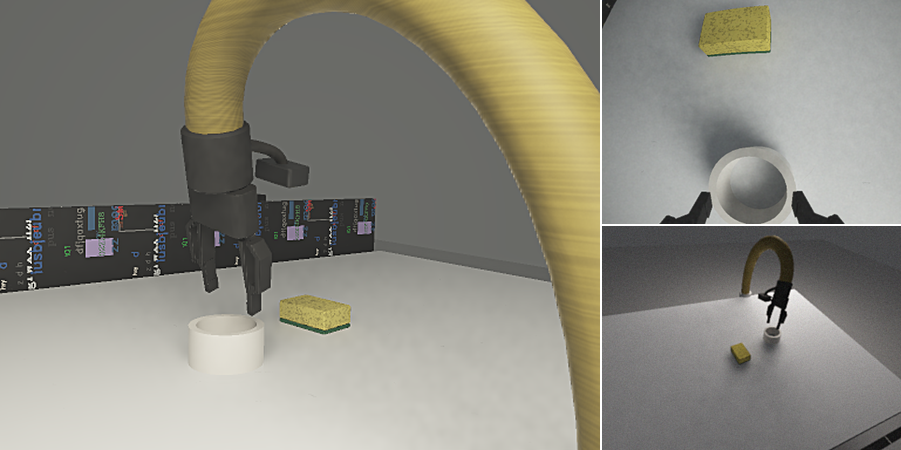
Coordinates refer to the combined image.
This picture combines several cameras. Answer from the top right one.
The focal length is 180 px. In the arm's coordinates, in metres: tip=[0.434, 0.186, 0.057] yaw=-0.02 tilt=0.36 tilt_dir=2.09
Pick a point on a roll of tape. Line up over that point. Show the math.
Roll of tape: at (737, 208)
Where the gripper would land: (764, 181)
Offset right in the picture ≈ -0.030 m
Offset up in the picture ≈ -0.033 m
Picture right, in the arm's axes = (cos(yaw), sin(yaw)) = (cos(-0.02), sin(-0.02)) = (1.000, -0.020)
Picture up, in the arm's axes = (-sin(yaw), cos(yaw)) = (0.020, 1.000)
Move = offset right × picture right + offset up × picture up = -0.030 × (1.000, -0.020) + (-0.033) × (0.020, 1.000) = (-0.031, -0.032) m
New position = tip + move = (0.434, 0.186) + (-0.031, -0.032) = (0.403, 0.154) m
Length of the move = √((-0.031)² + (-0.032)²) = 0.045 m
Lined up before the move (within 0.02 m)? 0.045 ≥ 0.02, so no
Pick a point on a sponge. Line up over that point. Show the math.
Sponge: at (736, 31)
Where the gripper would land: (764, 181)
Offset right in the picture ≈ -0.027 m
Offset up in the picture ≈ 0.193 m
Picture right, in the arm's axes = (cos(yaw), sin(yaw)) = (cos(-0.02), sin(-0.02)) = (1.000, -0.020)
Picture up, in the arm's axes = (-sin(yaw), cos(yaw)) = (0.020, 1.000)
Move = offset right × picture right + offset up × picture up = -0.027 × (1.000, -0.020) + 0.193 × (0.020, 1.000) = (-0.023, 0.194) m
New position = tip + move = (0.434, 0.186) + (-0.023, 0.194) = (0.411, 0.380) m
Length of the move = √((-0.023)² + 0.194²) = 0.195 m
Lined up before the move (within 0.02 m)? 0.195 ≥ 0.02, so no
